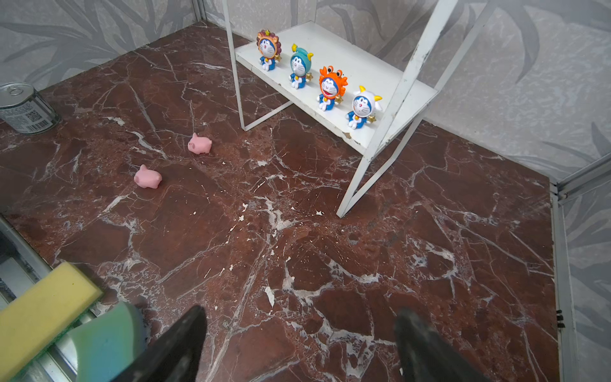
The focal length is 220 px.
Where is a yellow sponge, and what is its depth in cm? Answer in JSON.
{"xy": [60, 288], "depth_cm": 28.8}
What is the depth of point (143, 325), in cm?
28.8
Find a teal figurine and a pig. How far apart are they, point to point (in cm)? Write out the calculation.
Teal figurine: at (302, 57), depth ≈ 29.2 cm
Pig: at (147, 178), depth ≈ 38.8 cm
Difference across the image ≈ 31.3 cm
Depth difference = 38.8 − 29.2 = 9.6 cm
Distance = √(difference across the image² + depth difference²) = √(31.3² + 9.6²) = 32.7 cm
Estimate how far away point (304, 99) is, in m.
0.312
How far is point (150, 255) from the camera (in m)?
0.342
